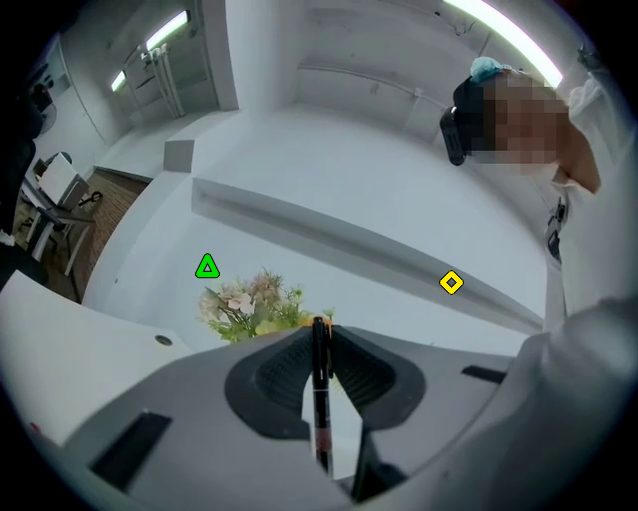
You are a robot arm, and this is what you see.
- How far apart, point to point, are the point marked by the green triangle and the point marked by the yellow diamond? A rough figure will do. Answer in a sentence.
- The direct distance between the point marked by the green triangle and the point marked by the yellow diamond works out to 1.27 metres.
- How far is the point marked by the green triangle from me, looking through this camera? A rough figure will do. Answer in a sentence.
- Relative to the camera, the point marked by the green triangle sits at a depth of 0.65 metres.
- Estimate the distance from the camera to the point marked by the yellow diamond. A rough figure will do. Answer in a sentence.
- The depth at the point marked by the yellow diamond is 0.66 metres.
